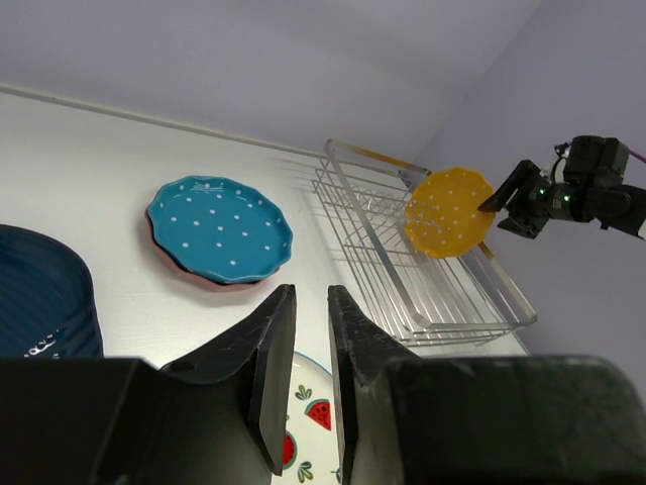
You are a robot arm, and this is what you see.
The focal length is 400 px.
**Question:** Can you see whether the teal dotted plate @ <219, 228> or the spot at pixel <470, 150> is farther from the camera?
**Answer:** the spot at pixel <470, 150>

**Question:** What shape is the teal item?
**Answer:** It is round with a wavy, scalloped edge.

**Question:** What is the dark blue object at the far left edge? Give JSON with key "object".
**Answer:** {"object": "dark blue container"}

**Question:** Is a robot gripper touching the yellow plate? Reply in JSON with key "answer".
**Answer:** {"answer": "yes"}

**Question:** Depth to the spot at pixel <291, 457>, please.
**Answer:** 40.4 cm

**Question:** The spot at pixel <480, 110> farther than the spot at pixel <185, 320> by?
**Answer:** 50.2 cm

**Question:** depth of the spot at pixel <68, 333>
**Answer:** 36.2 cm

